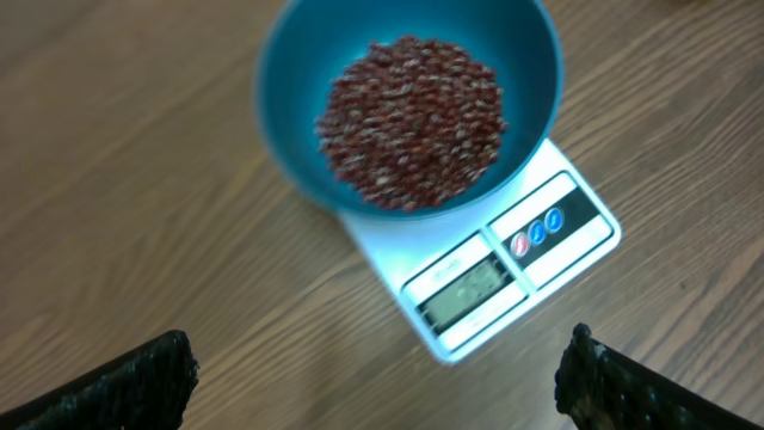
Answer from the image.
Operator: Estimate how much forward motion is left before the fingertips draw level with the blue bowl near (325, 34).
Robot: 0.215 m
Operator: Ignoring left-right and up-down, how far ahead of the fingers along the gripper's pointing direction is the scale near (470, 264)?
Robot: 0.153 m
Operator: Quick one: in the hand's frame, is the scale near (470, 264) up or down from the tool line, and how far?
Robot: down by 0.075 m
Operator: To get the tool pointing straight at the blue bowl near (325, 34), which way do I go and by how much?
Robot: left by 0.039 m, up by 0.068 m
